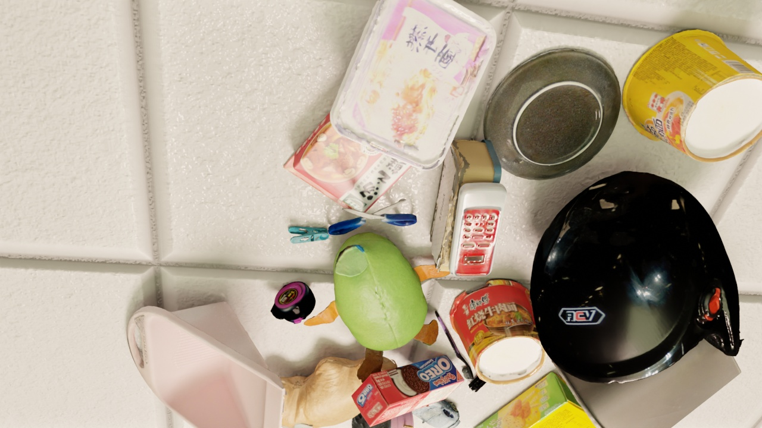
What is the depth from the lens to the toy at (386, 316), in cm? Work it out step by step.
Edge pixels: (425, 265), (361, 381)
True size across the view ≈ 19.0 cm
Size in the image = √((425 − 361)² + (381 − 265)²) = 132 px
Focal length ≈ 550 px
Distance = focal length × true size / size in the image = 550 × 19.0 / 132 = 79.2 cm
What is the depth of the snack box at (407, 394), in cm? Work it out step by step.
Edge pixels: (356, 405), (457, 368)
True size across the view ≈ 16.9 cm
Size in the image = √((457 − 356)² + (405 − 368)²) = 108 px
Distance = focal length × true size / size in the image = 550 × 16.9 / 108 = 86.1 cm
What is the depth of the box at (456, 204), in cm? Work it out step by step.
Edge pixels: (483, 139), (457, 277)
True size across the view ≈ 18.0 cm
Size in the image = √((483 − 457)² + (277 − 139)²) = 140 px
Distance = focal length × true size / size in the image = 550 × 18.0 / 140 = 70.7 cm
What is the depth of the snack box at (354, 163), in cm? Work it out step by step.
Edge pixels: (306, 139), (386, 192)
True size across the view ≈ 11.9 cm
Size in the image = √((386 − 306)² + (192 − 139)²) = 96 px
Distance = focal length × true size / size in the image = 550 × 11.9 / 96 = 68.2 cm
